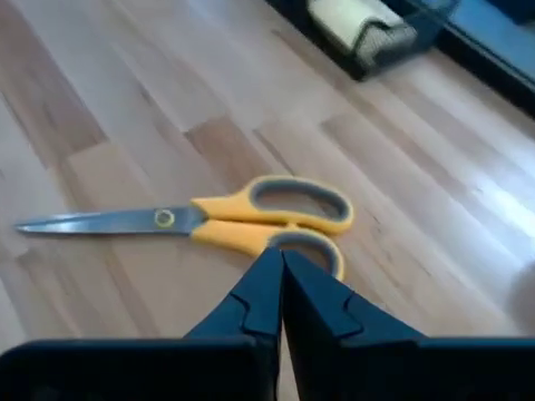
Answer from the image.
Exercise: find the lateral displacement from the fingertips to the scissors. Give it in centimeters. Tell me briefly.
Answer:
Roughly 2.3 cm to the left.
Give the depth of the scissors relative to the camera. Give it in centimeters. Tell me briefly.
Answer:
21.4 cm.
